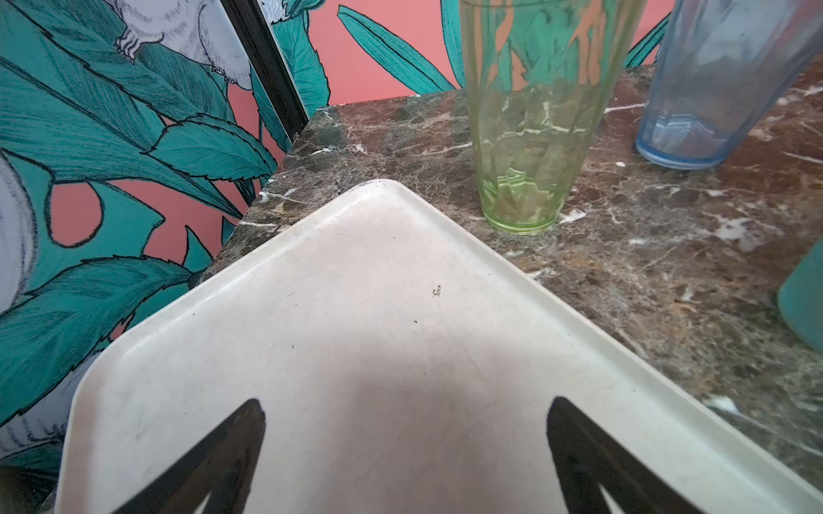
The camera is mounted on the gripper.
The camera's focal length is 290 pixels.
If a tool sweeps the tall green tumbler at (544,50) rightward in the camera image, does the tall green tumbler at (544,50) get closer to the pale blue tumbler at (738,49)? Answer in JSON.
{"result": "yes"}

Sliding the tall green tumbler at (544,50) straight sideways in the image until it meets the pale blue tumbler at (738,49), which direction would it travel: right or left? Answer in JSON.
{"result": "right"}

